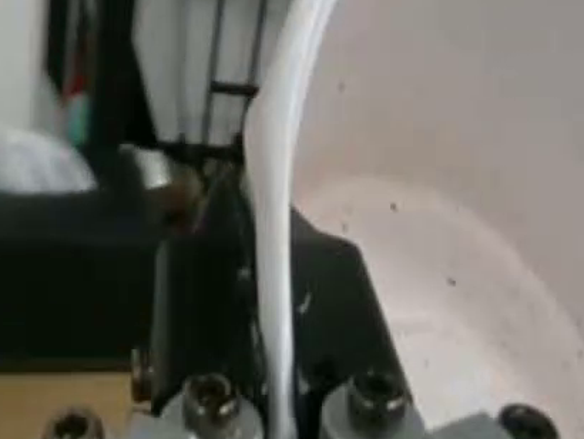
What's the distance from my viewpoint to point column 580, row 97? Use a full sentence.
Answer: The distance from the camera to point column 580, row 97 comes out to 237 mm.
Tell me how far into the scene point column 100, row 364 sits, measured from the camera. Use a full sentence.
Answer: Point column 100, row 364 sits 510 mm from the camera.
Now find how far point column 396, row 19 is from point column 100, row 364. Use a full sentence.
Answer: The segment joining point column 100, row 364 and point column 396, row 19 has a length of 370 mm.
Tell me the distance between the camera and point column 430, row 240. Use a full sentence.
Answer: Seen from the camera, point column 430, row 240 lies at a depth of 238 mm.
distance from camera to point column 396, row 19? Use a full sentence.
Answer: The z-distance from the camera to point column 396, row 19 is 209 mm.
